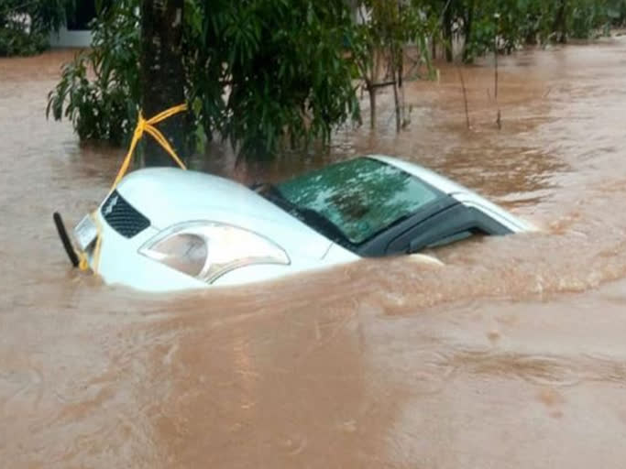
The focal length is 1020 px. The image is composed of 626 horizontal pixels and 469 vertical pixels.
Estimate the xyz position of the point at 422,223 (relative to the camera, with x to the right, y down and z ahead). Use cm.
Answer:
(56, -6, 521)

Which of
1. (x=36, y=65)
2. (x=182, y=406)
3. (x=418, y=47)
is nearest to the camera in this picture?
(x=182, y=406)

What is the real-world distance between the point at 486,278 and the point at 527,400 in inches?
55.9

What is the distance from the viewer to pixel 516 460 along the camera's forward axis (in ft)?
11.7

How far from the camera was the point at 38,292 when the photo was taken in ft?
18.1

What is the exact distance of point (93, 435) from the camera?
380 centimetres

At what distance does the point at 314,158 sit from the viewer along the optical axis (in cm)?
980

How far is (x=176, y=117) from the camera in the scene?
768 cm

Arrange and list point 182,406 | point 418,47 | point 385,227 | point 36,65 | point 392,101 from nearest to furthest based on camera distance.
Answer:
1. point 182,406
2. point 385,227
3. point 418,47
4. point 392,101
5. point 36,65

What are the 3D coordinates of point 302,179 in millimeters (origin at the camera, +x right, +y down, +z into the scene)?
(-66, -330, 6078)

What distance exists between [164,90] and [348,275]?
3128 mm

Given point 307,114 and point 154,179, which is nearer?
point 154,179

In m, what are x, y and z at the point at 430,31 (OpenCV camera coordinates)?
(1.32, -2.29, 11.52)

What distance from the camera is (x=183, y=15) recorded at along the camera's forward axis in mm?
7725

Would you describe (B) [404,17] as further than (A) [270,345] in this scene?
Yes

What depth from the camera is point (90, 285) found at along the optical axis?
522 cm

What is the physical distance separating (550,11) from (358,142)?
1508cm

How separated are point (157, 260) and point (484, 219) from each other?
1787 mm

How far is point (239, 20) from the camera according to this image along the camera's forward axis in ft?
27.5

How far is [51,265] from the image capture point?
608cm

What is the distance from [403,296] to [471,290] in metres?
0.43

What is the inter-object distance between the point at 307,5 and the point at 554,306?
466cm

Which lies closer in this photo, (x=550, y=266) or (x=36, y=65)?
(x=550, y=266)
